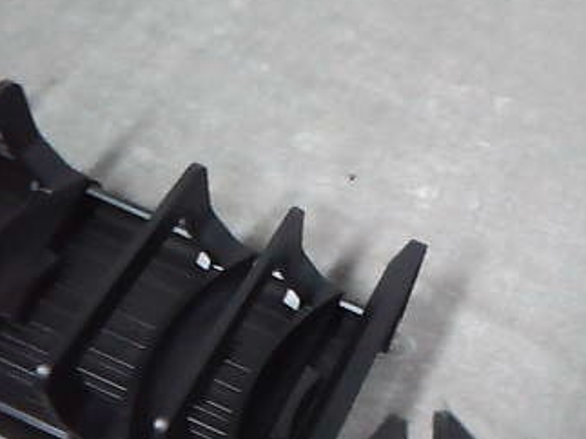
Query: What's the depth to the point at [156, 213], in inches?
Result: ~12.4 inches
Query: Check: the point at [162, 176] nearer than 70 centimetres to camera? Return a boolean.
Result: true
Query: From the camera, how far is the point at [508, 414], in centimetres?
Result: ~35.7 centimetres
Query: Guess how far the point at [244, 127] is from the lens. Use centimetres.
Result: ~44.2 centimetres
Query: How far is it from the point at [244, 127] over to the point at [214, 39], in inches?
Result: ~2.6 inches
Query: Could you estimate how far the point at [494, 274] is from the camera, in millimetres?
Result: ~398 millimetres
